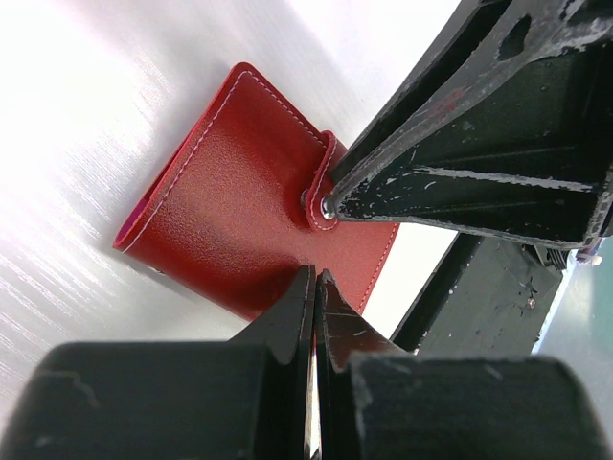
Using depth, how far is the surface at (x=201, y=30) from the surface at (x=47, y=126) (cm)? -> I get 6.2 cm.
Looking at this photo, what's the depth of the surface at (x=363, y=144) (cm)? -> I'd say 13.3 cm.
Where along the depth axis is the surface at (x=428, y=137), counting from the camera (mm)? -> Approximately 107 mm.
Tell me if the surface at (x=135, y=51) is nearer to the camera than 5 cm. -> no
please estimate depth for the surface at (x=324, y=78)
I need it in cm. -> The camera is 16.8 cm from the surface at (x=324, y=78).
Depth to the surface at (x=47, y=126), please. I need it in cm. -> Looks like 11.0 cm.
